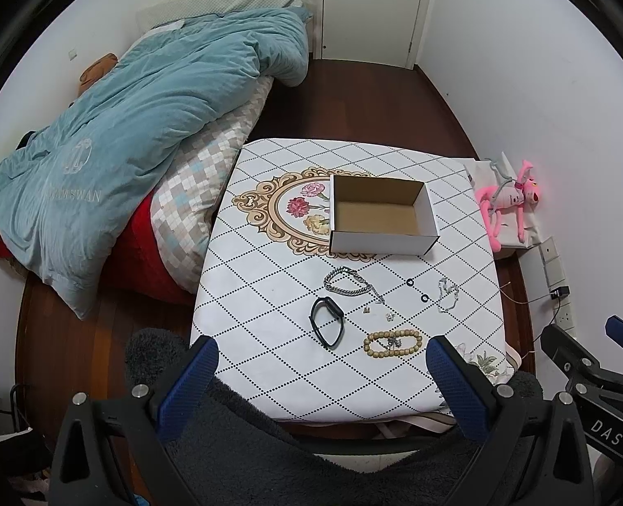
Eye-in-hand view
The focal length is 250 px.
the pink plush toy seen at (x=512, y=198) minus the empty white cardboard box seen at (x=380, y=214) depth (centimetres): 25.5
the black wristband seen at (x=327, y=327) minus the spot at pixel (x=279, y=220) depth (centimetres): -8.9
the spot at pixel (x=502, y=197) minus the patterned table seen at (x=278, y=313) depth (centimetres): 35.9
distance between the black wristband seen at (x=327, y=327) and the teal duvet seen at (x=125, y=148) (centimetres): 50.4
